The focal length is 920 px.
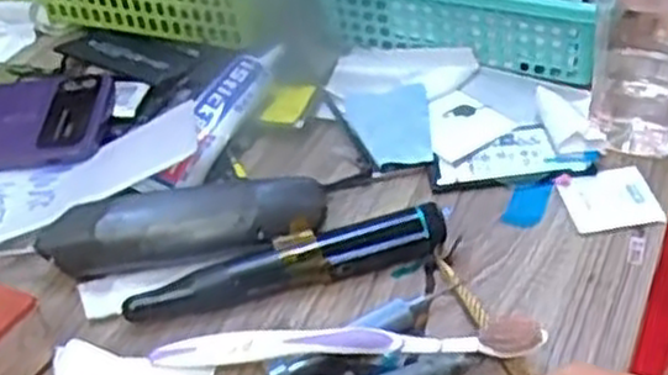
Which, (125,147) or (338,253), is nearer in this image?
(338,253)

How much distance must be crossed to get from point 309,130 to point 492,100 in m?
0.117

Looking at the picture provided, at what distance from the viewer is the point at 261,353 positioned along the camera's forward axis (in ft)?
1.413

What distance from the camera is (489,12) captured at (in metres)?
0.576

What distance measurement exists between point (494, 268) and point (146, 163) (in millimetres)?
201

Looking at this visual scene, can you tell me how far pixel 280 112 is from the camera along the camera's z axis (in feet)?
1.973

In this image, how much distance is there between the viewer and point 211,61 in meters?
0.649

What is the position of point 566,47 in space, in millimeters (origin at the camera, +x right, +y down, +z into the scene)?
(147, -89, 571)

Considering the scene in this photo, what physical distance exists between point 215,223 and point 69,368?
0.310 feet

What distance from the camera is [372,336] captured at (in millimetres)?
425

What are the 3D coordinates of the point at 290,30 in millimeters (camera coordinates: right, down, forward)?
(-30, -110, 650)

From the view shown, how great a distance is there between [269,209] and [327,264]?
0.041m

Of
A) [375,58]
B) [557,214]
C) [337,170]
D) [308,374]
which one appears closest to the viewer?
[308,374]

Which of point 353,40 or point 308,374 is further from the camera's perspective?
point 353,40

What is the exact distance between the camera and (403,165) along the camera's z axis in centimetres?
53.8

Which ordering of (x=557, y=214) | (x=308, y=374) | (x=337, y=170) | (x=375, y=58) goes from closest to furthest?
(x=308, y=374) → (x=557, y=214) → (x=337, y=170) → (x=375, y=58)

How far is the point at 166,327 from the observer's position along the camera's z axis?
469 millimetres

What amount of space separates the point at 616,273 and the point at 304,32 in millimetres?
292

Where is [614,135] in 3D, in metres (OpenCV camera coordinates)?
(0.166, -0.031, 0.534)

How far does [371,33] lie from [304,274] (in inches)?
8.81

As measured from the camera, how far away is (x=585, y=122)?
1.717ft

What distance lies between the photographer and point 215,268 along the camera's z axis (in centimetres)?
47.2

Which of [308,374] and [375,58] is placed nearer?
[308,374]
